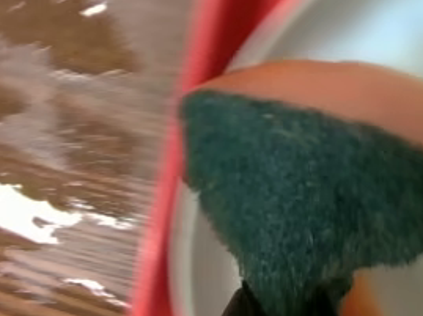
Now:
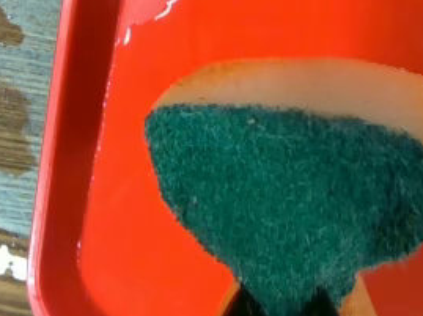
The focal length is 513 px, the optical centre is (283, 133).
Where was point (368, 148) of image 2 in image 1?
moved
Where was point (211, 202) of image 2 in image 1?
moved
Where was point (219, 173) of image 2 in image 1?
moved
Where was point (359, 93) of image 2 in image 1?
moved
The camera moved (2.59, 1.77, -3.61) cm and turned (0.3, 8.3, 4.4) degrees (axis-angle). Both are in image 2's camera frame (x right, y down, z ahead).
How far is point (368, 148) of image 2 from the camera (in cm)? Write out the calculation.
Match in image 1: it moved, so can't triangulate
Depth ≈ 7.6 cm
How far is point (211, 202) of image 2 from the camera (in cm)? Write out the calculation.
Match in image 1: it moved, so can't triangulate
Depth ≈ 7.8 cm
